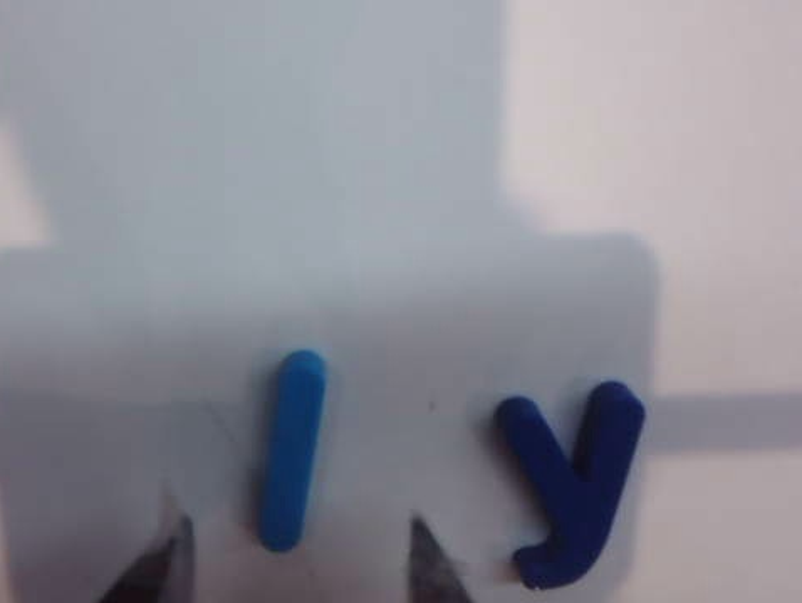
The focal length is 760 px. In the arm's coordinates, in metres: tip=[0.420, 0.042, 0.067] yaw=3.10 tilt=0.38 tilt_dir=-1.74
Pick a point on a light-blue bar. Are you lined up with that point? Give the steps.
Light-blue bar: pixel (289, 450)
Where the gripper would land: (306, 443)
Error right in the picture ≈ -0.003 m
Error up in the picture ≈ -0.002 m
Picture right, in the arm's axes = (cos(yaw), sin(yaw)) = (cos(3.10), sin(3.10)) = (-0.999, 0.042)
Picture up, in the arm's axes = (-sin(yaw), cos(yaw)) = (-0.042, -0.999)
Move = error right · picture right + error up · picture up = -0.003 · (-0.999, 0.042) + (-0.002) · (-0.042, -0.999) = (0.003, 0.002) m
New position = tip + move = (0.420, 0.042) + (0.003, 0.002) = (0.423, 0.044) m
Length of the move = √(0.003² + 0.002²) = 0.004 m
Lined up (within 0.02 m)? 0.004 < 0.02, so yes
